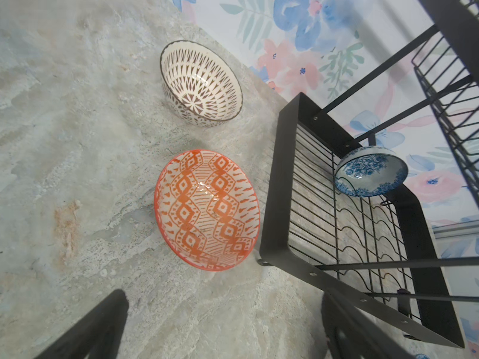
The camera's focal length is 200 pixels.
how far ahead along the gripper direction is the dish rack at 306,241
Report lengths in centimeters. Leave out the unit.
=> 19.9
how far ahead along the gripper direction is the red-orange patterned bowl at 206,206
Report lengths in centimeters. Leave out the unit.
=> 15.2
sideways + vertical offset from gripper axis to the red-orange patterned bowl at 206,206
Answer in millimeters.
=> 20 to the left, 48 down
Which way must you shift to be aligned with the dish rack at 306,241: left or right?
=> right
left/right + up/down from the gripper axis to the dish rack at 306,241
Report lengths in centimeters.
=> 14.0 to the right, 14.3 down
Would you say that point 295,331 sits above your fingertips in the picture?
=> no
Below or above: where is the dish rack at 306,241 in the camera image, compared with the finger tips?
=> above
